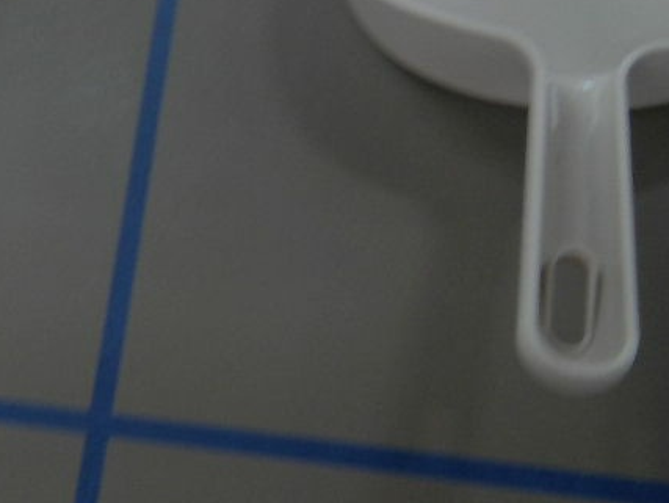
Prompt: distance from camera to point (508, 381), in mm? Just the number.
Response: 289

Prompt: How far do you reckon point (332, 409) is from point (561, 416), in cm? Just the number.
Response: 8.9

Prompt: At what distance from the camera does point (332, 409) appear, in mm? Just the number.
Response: 293

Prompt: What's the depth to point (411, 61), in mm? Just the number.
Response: 317

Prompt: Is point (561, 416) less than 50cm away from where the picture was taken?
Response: yes

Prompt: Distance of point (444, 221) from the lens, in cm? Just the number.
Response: 31.0

